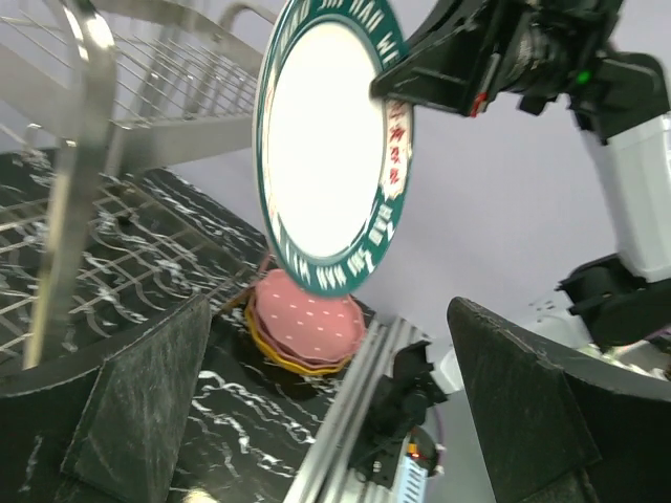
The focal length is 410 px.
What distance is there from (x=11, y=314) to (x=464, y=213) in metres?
0.728

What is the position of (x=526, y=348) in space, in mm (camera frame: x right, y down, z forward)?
(45, 22, 96)

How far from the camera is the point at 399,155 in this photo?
339 millimetres

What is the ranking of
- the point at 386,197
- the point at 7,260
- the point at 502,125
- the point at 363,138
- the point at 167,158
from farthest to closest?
the point at 502,125
the point at 7,260
the point at 386,197
the point at 363,138
the point at 167,158

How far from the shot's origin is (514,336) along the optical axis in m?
0.103

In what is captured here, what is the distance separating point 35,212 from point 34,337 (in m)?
0.473

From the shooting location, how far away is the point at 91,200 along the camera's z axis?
225 millimetres

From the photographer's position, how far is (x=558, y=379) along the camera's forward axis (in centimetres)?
7.9

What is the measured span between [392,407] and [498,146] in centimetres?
48.8

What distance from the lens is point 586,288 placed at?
17.92 inches

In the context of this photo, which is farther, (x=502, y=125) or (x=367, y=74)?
(x=502, y=125)

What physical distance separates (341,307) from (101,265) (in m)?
0.394

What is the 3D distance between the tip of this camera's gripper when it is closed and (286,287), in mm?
570

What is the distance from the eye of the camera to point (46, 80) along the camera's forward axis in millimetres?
192

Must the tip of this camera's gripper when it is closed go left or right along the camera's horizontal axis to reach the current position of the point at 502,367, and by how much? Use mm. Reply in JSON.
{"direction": "right", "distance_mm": 44}

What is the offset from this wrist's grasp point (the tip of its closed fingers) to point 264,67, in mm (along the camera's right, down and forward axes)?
(-31, -104, 35)

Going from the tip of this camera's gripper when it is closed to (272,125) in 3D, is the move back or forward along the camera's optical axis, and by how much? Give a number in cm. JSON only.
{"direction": "forward", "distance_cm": 6.2}

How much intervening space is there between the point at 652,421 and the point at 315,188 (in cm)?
23.6

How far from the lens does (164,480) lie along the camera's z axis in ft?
0.361

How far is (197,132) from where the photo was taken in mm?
293

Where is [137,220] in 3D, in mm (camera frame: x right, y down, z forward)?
(-359, -63, 733)

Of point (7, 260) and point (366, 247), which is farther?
point (7, 260)

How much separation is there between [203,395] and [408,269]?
0.497 metres

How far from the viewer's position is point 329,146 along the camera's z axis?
28.4cm

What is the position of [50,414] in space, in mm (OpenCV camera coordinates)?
(-46, 26, 65)

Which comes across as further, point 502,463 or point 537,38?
point 537,38

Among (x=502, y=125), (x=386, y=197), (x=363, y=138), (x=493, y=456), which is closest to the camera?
(x=493, y=456)
